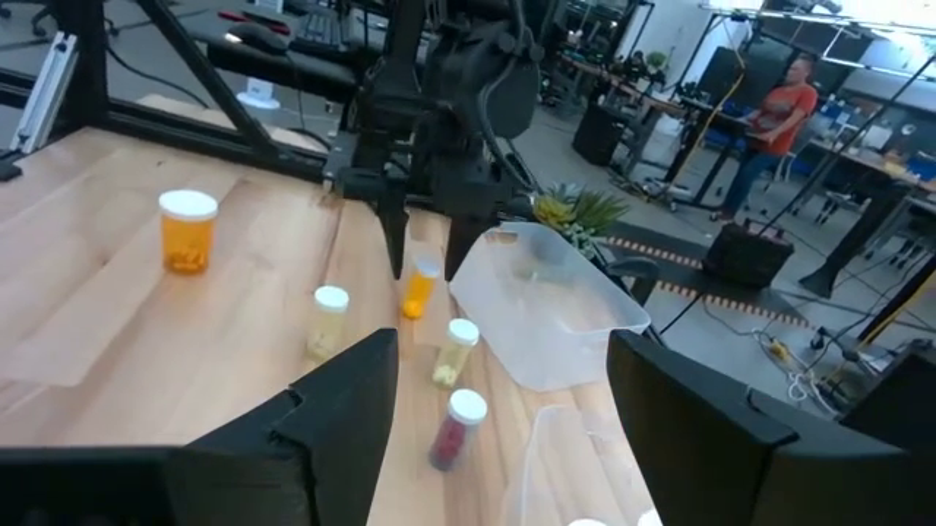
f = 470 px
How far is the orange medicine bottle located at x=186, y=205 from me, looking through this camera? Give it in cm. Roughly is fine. 40cm
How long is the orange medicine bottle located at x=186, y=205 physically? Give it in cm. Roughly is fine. 7cm
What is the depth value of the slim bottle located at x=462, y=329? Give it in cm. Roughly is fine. 39cm
